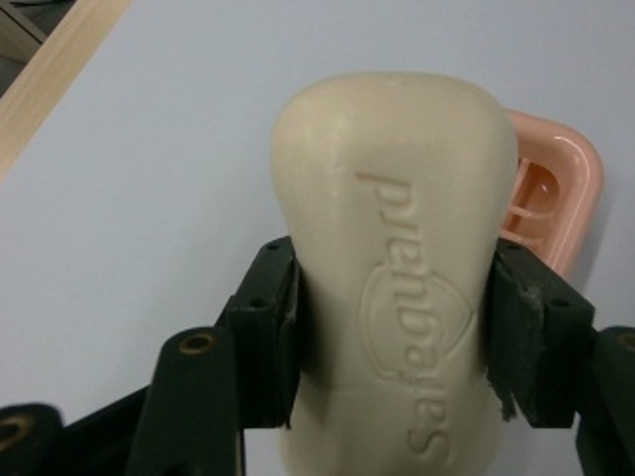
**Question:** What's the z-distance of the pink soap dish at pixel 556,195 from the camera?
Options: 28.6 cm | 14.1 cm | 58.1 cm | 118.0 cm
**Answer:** 14.1 cm

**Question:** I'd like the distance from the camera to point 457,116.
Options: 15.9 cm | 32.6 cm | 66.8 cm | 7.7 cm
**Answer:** 7.7 cm

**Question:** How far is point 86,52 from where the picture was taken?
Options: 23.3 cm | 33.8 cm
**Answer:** 33.8 cm

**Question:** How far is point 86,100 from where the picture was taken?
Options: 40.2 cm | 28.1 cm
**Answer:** 28.1 cm

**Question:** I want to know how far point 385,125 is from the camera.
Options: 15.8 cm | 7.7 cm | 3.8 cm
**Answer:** 7.7 cm

